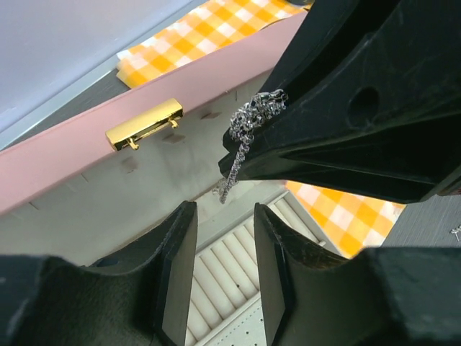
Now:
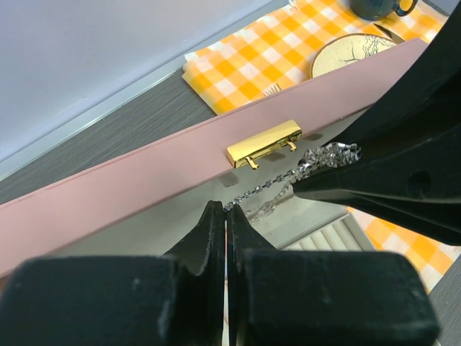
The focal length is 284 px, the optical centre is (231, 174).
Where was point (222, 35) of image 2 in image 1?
[156, 31]
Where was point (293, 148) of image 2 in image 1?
[174, 125]
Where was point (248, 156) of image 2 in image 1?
[130, 138]
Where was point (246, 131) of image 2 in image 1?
[131, 114]
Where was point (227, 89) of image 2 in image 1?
hidden
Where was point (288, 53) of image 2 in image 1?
[223, 43]
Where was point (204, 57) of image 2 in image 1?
[138, 54]
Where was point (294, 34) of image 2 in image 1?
[227, 24]
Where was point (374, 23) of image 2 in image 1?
[304, 7]
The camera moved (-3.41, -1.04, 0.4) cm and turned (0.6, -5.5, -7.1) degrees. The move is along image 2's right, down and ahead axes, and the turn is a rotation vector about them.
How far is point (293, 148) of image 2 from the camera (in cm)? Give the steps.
Match in image 1: (174, 125)
Lens distortion: small
Without the rotation = (174, 125) rotated by (-0.6, 5.5, 7.1) degrees = (208, 124)
Disparity in x = 208 - 293 = -85 px
Pixels from centre = 208 - 231 = -23 px
Depth = (focal length * move right - pixels from centre * move ahead) / disparity = (284 * (-3.41) - (-23) * 0.4) / (-85) = (-968.44 - (-9.2)) / (-85) = -959.24 / (-85) = 11.3 cm
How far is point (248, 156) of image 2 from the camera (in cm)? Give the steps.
Match in image 1: (130, 138)
Lens distortion: small
Without the rotation = (130, 138) rotated by (-0.6, 5.5, 7.1) degrees = (165, 132)
Disparity in x = 165 - 248 = -83 px
Pixels from centre = 165 - 231 = -66 px
Depth = (focal length * move right - pixels from centre * move ahead) / disparity = (284 * (-3.41) - (-66) * 0.4) / (-83) = (-968.44 - (-26.4)) / (-83) = -942.04 / (-83) = 11.3 cm
